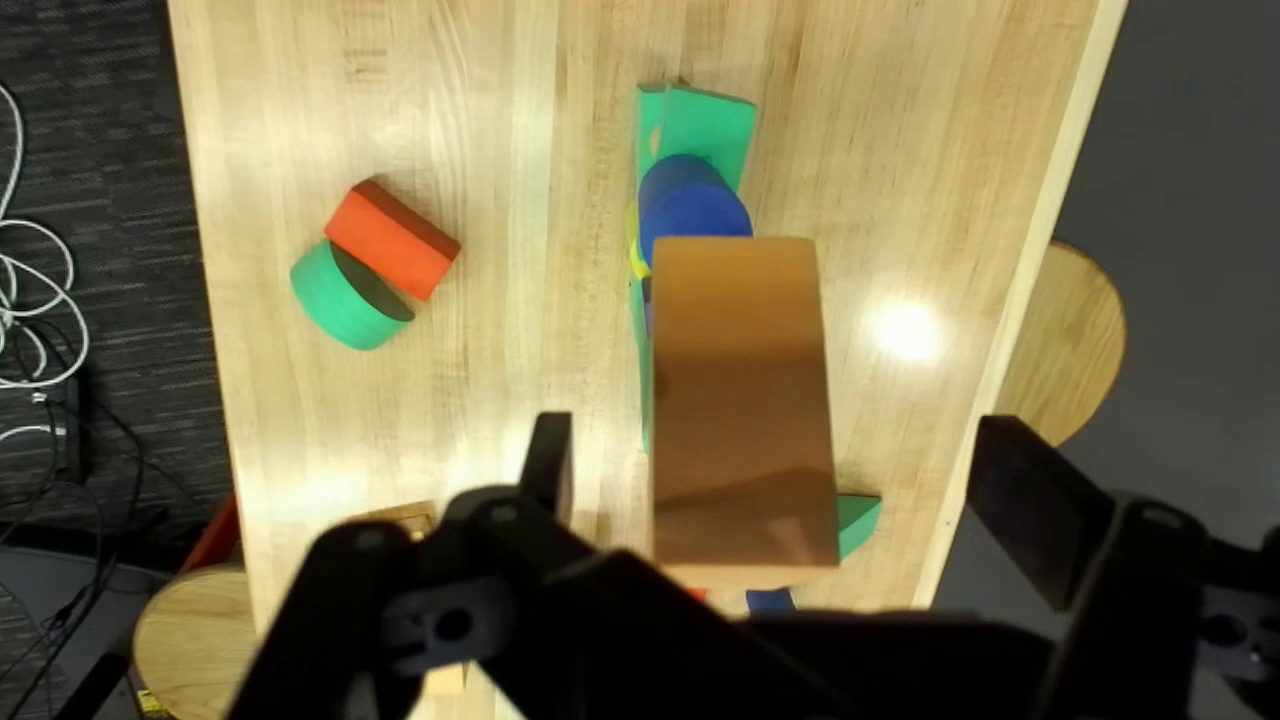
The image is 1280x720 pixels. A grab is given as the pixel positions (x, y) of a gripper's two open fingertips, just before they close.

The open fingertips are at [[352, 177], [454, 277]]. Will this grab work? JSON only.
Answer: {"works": true}

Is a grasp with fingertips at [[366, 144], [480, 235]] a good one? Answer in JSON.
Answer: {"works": false, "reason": "misses"}

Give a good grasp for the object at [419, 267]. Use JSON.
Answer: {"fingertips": [[345, 184], [449, 281]]}

